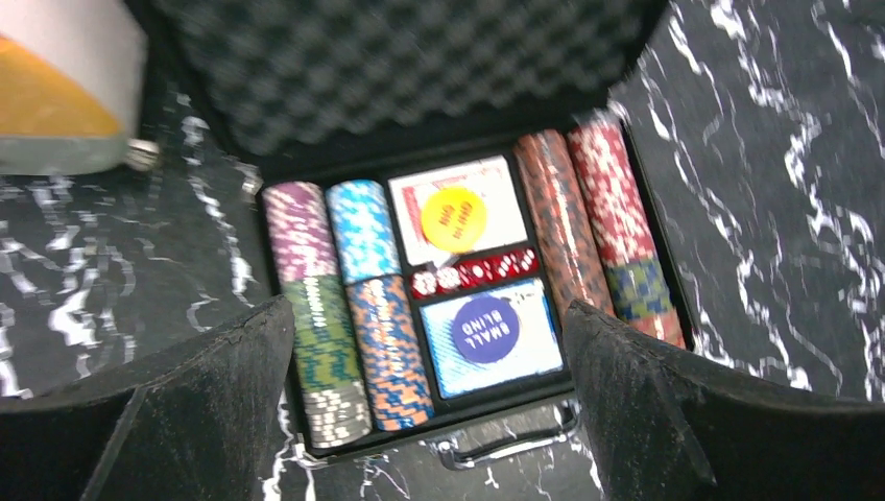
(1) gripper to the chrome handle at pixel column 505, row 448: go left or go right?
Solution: right
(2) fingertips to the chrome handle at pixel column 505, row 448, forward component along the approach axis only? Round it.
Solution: 2 cm
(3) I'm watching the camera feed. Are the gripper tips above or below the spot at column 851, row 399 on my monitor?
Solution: above
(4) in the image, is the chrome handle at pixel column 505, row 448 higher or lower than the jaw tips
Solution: lower
